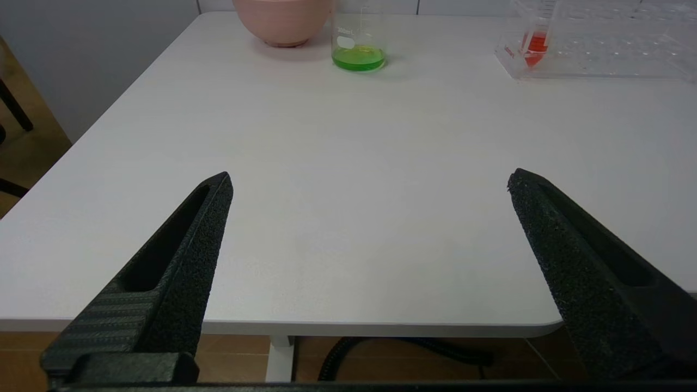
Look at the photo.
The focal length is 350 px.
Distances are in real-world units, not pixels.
Between the spot at (221, 32) and the spot at (442, 29), how far is it? Answer: 13.9 inches
quick check: the spot at (221, 32) or the spot at (259, 131) closer to cam? Answer: the spot at (259, 131)
From where the camera stands, is the spot at (674, 200) or the spot at (248, 75) closer? Answer: the spot at (674, 200)
Is the spot at (668, 195) at less than 20 inches from the camera? Write 1 for yes and 0 for no. Answer: 1
What's the depth of the spot at (560, 263) in this frame? Answer: 3.7 inches
